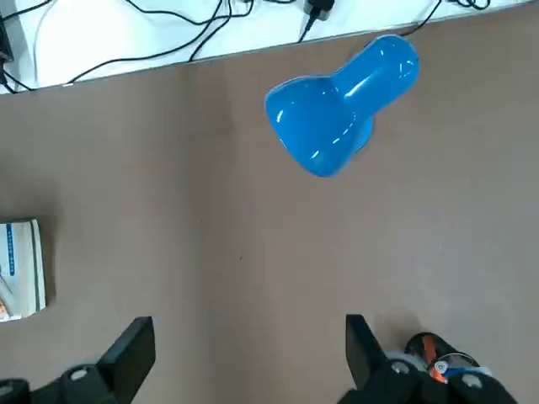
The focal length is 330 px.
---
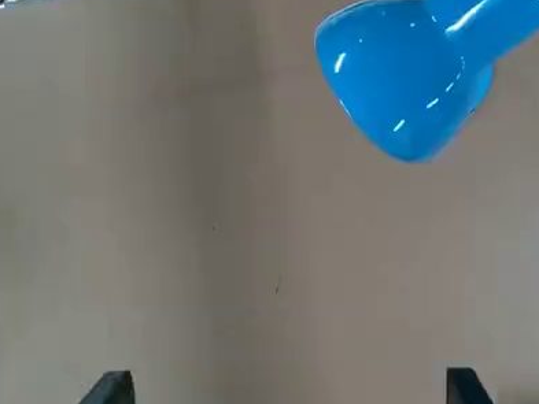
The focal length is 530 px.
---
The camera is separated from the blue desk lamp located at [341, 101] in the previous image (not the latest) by 29 cm.
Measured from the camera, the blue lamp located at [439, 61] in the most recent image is 28 cm away.
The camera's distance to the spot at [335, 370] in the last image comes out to 60 cm.
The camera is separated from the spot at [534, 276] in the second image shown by 57 cm.
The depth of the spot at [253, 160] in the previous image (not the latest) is 61 cm.
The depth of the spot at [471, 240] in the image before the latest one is 60 cm.
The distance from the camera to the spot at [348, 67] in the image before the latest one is 29 cm.
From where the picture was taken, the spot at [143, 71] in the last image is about 63 cm away.
